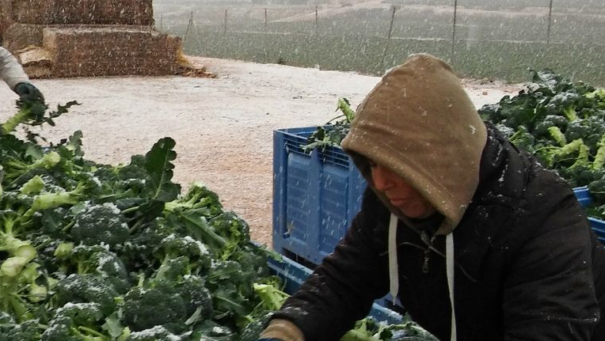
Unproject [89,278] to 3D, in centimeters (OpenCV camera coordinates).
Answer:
(-60, 30, 227)

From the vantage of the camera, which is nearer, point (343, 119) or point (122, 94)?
point (343, 119)

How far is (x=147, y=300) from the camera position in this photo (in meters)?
2.14

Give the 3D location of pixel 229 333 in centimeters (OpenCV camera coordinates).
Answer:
(-20, 45, 226)

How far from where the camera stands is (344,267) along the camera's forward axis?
2.05 meters

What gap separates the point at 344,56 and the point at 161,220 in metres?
22.2

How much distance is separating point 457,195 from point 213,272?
1.09 m

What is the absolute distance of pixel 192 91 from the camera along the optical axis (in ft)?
46.2

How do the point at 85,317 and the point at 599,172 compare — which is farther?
the point at 599,172

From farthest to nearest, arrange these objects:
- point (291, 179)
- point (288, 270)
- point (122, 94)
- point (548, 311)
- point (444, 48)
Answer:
point (444, 48)
point (122, 94)
point (291, 179)
point (288, 270)
point (548, 311)

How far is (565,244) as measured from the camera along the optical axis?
1681 mm

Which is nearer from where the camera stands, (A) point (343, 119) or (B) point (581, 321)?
(B) point (581, 321)

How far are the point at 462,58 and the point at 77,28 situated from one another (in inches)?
488

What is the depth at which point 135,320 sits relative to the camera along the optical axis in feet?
7.03

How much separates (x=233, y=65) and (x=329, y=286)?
18512 millimetres

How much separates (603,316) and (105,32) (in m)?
15.3

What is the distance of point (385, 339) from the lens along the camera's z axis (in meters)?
2.20

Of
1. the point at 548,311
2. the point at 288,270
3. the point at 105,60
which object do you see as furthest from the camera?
the point at 105,60

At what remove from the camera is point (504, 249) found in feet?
5.59

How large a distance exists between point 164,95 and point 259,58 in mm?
10915

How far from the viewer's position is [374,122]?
162cm

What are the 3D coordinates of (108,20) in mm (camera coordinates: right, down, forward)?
(-4199, -3230, 17221)

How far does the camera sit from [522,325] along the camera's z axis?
64.6 inches
